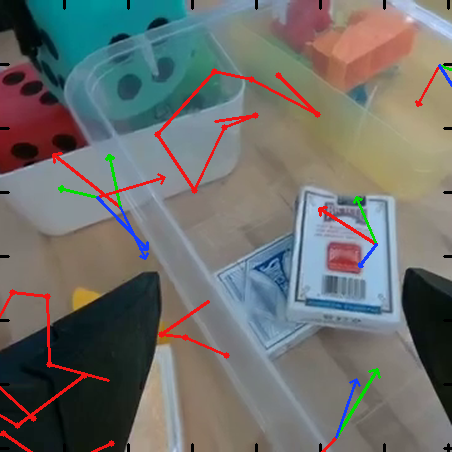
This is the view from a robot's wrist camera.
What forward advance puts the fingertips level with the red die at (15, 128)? 18.9 centimetres
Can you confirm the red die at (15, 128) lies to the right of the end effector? No
